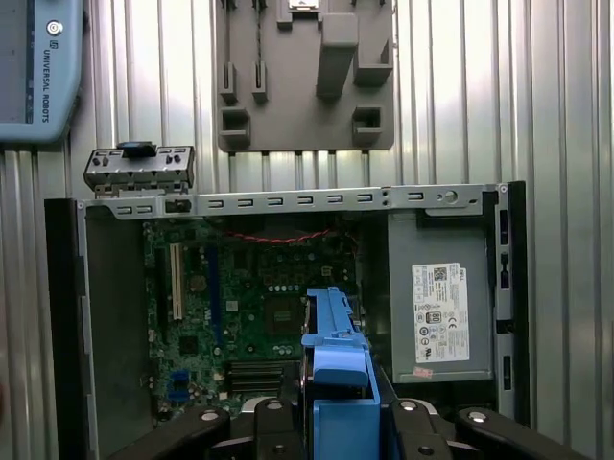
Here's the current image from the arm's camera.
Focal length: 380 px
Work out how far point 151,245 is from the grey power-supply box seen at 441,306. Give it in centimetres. approx. 31.8 centimetres
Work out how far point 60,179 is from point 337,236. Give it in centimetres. approx. 33.6 centimetres
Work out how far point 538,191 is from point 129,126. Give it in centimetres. approx. 49.8 centimetres
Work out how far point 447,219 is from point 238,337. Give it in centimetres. approx. 26.9 centimetres
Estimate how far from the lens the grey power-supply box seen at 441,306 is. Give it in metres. approx. 0.295 metres
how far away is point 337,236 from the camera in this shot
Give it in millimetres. approx. 432 millimetres
